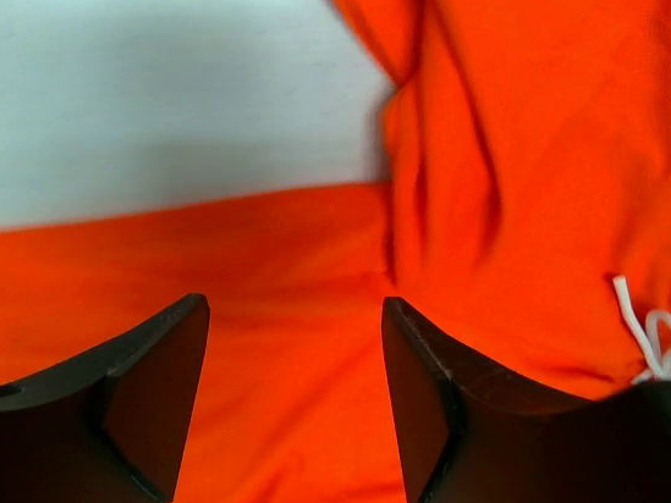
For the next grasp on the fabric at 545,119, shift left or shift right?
Right
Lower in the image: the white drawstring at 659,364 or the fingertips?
The white drawstring at 659,364
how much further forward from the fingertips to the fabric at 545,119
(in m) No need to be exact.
0.10 m
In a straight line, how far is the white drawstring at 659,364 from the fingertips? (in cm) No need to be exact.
31 cm
